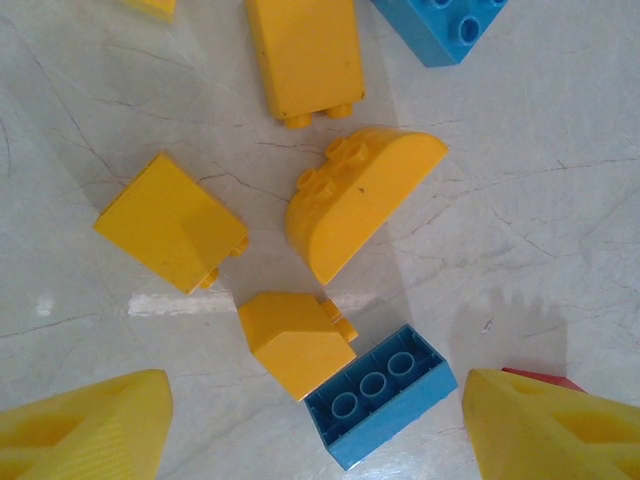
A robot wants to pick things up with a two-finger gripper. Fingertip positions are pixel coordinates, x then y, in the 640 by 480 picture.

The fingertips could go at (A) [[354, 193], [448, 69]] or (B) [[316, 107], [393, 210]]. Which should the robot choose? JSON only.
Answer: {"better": "B", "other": "finger_hits_object"}

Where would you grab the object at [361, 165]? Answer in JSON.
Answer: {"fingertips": [[324, 75], [420, 196]]}

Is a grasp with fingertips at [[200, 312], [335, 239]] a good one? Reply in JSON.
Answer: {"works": false, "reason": "slips"}

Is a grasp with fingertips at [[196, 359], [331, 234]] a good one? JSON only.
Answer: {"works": false, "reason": "blocked"}

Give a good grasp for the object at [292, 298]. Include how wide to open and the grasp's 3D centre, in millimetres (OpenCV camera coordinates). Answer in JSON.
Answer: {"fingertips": [[230, 355], [354, 282]], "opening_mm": 59, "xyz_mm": [-8, 32, 163]}

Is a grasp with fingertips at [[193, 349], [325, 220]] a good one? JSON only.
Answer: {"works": false, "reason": "misses"}

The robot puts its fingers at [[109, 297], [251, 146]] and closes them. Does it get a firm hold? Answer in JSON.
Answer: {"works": true}

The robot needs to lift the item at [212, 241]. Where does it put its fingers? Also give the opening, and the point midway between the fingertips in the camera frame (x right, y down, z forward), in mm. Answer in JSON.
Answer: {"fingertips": [[128, 277], [233, 168]], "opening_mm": 54, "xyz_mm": [-47, -6, 139]}

